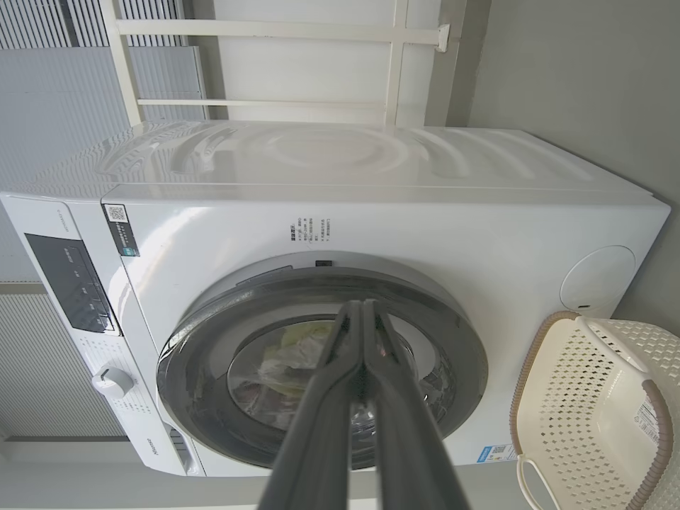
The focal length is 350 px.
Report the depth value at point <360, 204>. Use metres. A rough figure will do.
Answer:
0.37 metres
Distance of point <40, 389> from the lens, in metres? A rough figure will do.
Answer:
1.45 metres
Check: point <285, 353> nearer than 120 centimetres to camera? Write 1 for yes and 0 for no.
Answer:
1
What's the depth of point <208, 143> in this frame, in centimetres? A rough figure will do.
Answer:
53 centimetres
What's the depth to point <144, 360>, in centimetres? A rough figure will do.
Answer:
51 centimetres
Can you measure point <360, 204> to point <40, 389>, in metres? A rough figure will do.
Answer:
1.78 metres
